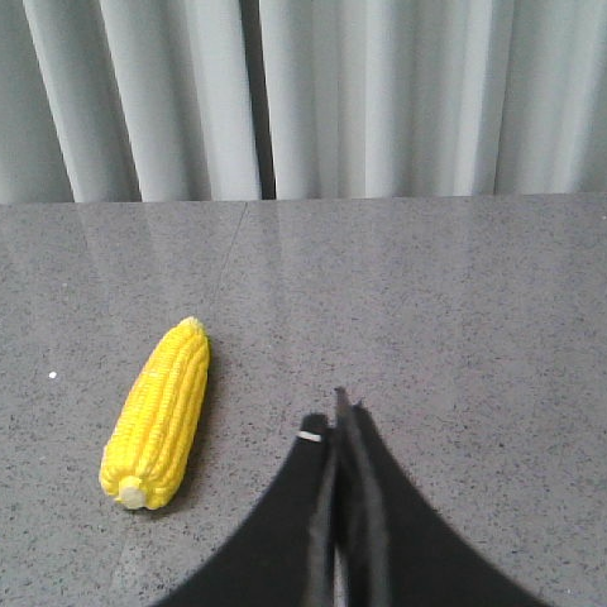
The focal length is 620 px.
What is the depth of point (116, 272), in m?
0.649
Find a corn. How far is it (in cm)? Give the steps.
Position in the image: (147, 449)
Edges: (125, 403), (196, 422)
Apparent span = √((196 − 125)² + (422 − 403)²) = 73 px
Physical span ≈ 4.7 cm
Distance = focal length × physical span ÷ apparent span = 620 × 4.7 ÷ 73 = 39.9 cm
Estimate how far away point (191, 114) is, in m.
0.773
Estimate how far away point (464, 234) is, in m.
0.693
